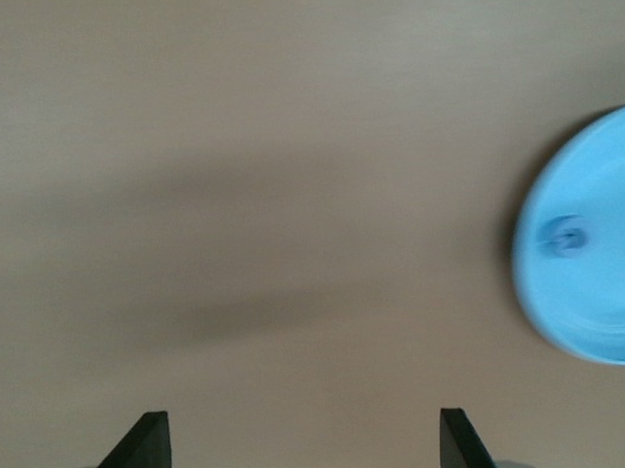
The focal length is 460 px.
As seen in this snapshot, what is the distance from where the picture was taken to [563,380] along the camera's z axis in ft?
1.19

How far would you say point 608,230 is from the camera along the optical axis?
325mm

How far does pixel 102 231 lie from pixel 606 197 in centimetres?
36.4

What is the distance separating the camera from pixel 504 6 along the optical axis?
0.968 ft

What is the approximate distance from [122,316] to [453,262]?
0.26 metres

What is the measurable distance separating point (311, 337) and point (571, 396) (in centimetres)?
22.4

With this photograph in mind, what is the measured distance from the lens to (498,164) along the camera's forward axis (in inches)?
12.63

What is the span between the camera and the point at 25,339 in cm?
36.1

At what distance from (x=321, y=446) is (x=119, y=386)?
0.17 m

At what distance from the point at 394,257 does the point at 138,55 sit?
0.22 m

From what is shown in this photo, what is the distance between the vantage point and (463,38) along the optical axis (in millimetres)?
301

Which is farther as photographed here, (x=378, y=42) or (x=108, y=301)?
(x=108, y=301)

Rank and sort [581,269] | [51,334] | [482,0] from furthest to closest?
[51,334] → [581,269] → [482,0]

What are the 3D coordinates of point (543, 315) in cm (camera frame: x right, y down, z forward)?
(17.1, 6.0, 32.8)

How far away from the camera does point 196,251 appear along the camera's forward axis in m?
0.34

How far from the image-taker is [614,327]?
1.113 feet

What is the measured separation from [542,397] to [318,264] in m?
0.22

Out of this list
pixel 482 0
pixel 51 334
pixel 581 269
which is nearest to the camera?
pixel 482 0

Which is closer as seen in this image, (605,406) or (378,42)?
(378,42)

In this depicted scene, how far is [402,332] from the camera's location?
0.35 metres

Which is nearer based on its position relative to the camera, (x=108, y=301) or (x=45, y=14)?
(x=45, y=14)

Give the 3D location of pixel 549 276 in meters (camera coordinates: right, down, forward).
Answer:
(0.176, 0.032, 0.330)

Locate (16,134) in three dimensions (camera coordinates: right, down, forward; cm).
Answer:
(-20.1, -6.8, 32.2)
